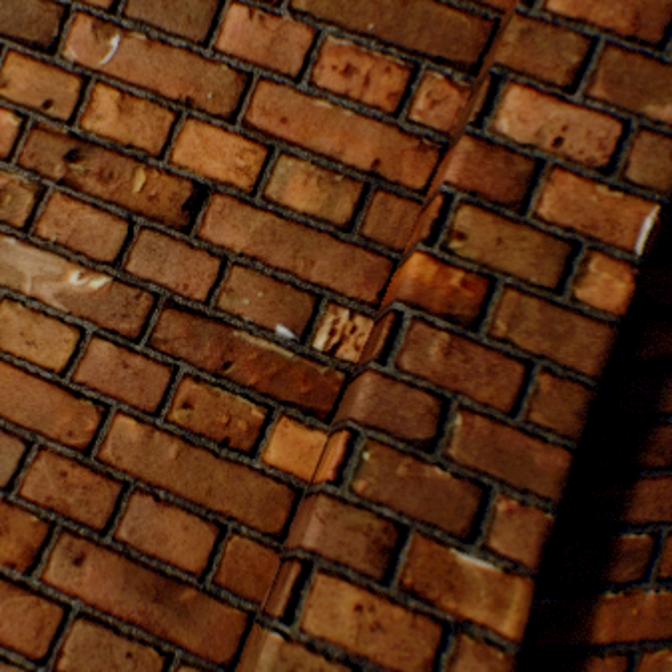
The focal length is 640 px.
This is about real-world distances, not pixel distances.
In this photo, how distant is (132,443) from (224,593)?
25 centimetres

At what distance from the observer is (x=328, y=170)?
99 centimetres

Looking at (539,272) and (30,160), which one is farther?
(30,160)

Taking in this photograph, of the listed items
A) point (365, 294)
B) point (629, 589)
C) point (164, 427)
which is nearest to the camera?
point (164, 427)

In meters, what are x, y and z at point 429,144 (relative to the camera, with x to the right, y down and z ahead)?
(0.13, -0.29, 1.00)

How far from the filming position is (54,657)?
0.81 m

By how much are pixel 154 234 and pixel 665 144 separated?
0.70 metres

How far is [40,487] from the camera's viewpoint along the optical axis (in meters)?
0.87

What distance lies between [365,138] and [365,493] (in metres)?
0.53

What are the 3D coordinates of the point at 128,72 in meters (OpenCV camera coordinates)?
(-0.33, -0.42, 0.97)

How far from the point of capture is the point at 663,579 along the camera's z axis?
3.59ft

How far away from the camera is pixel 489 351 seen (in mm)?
861

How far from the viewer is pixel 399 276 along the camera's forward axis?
36.0 inches

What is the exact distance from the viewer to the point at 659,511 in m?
1.11

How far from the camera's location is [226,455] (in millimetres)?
930

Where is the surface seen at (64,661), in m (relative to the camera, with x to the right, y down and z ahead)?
(-0.37, 0.45, 0.81)

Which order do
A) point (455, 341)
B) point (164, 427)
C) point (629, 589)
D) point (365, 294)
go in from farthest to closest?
point (629, 589)
point (365, 294)
point (164, 427)
point (455, 341)

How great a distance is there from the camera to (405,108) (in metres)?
1.00

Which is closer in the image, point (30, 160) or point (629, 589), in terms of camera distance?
point (30, 160)

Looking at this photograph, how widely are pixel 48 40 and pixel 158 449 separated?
26.4 inches

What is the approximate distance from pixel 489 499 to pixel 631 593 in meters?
0.41

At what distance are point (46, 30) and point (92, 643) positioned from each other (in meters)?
0.93

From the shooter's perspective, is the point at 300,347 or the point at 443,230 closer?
the point at 443,230
